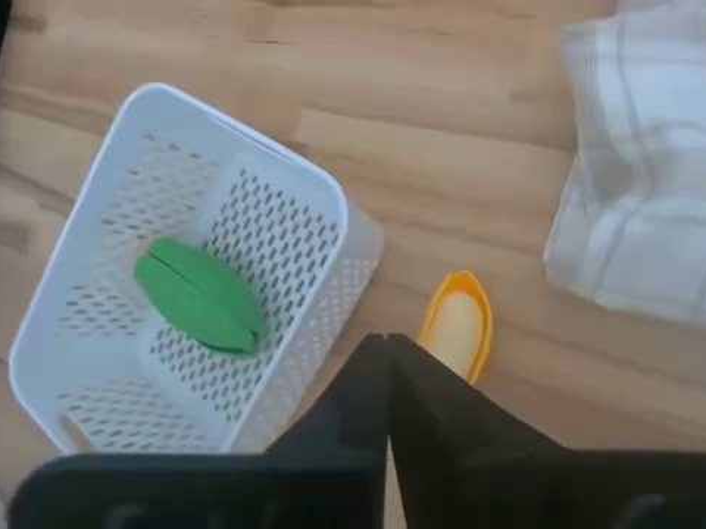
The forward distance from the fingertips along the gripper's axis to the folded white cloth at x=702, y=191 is 8.4 cm.
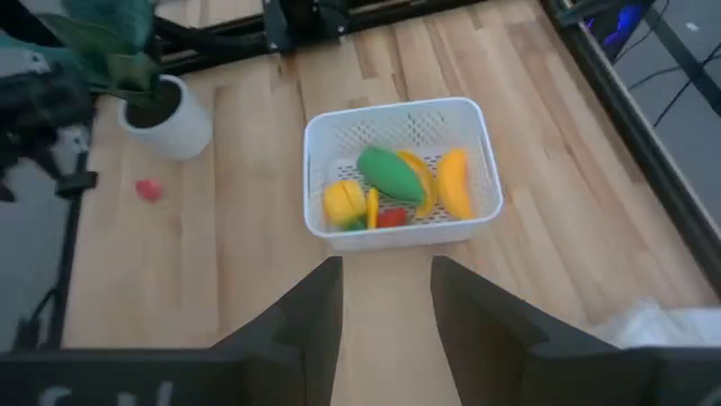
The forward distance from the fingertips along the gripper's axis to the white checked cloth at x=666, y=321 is 17.8 cm.
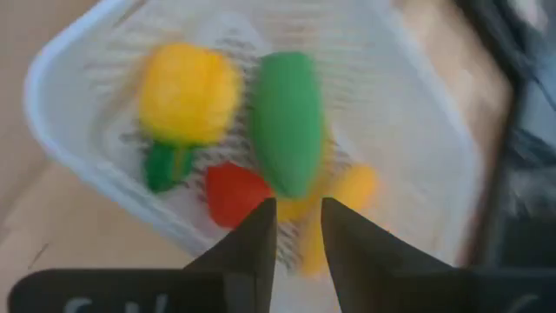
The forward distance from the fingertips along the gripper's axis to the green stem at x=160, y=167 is 4.1 cm.
